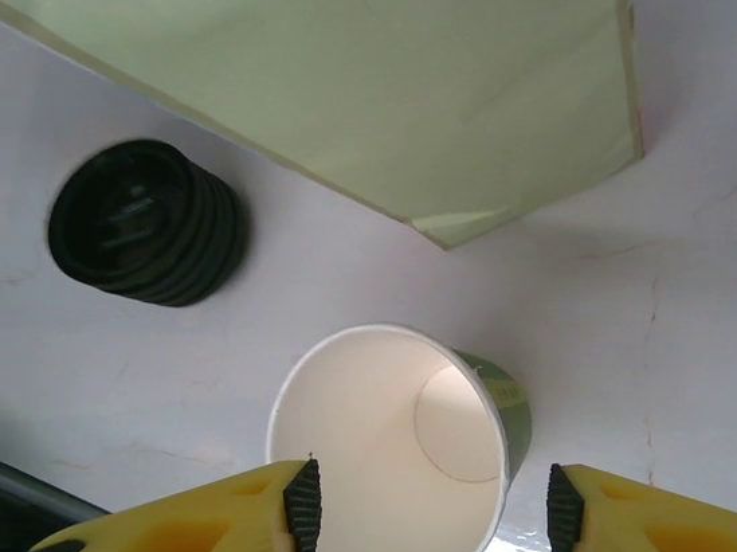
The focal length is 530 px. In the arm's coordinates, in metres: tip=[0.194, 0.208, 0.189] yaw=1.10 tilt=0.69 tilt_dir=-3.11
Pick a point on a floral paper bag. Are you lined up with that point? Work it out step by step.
Floral paper bag: pixel (403, 85)
Where the gripper would land if lowered straight down: (566, 413)
Gap right in the picture ≈ -0.017 m
Gap up in the picture ≈ 0.090 m
Picture right, in the arm's axes = (cos(yaw), sin(yaw)) = (cos(1.10), sin(1.10)) = (0.454, 0.891)
Picture up, in the arm's axes = (-sin(yaw), cos(yaw)) = (-0.891, 0.454)
Move = gap right × picture right + gap up × picture up = -0.017 × (0.454, 0.891) + 0.090 × (-0.891, 0.454) = (-0.088, 0.026) m
Target = tip + move = (0.194, 0.208) + (-0.088, 0.026) = (0.106, 0.234) m
Distance to move = √((-0.088)² + 0.026²) = 0.092 m
Lined up (within 0.02 m)? 0.092 ≥ 0.02, so no
